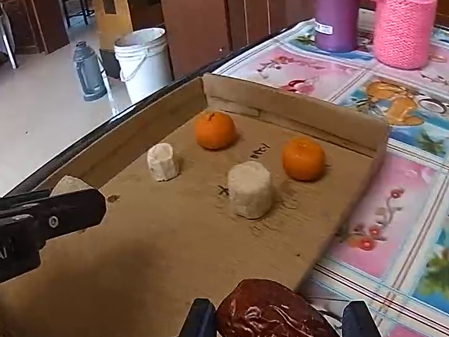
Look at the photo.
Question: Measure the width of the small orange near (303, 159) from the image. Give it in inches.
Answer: Just about 1.3 in.

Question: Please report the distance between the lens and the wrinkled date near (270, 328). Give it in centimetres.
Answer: That's 10.8 cm.

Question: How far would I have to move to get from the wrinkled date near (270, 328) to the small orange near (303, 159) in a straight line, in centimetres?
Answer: Straight line: 18.4 cm.

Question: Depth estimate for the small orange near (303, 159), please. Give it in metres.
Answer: Somewhere near 0.274 m.

